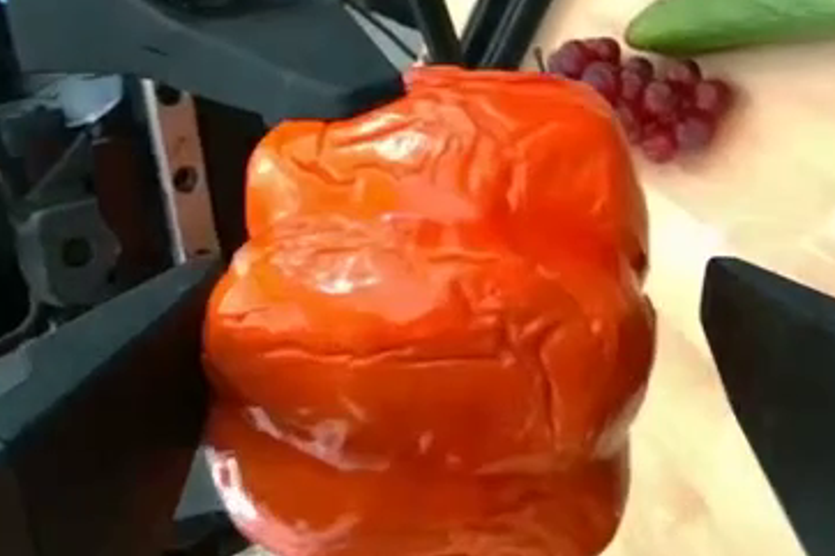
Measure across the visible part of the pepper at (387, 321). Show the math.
Physical size ≈ 5.4 cm
Edges: (206, 321), (653, 321)
Size in the image = 653 − 206 = 447 px
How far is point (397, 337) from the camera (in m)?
0.081
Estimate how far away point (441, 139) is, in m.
0.092
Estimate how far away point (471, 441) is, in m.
0.083
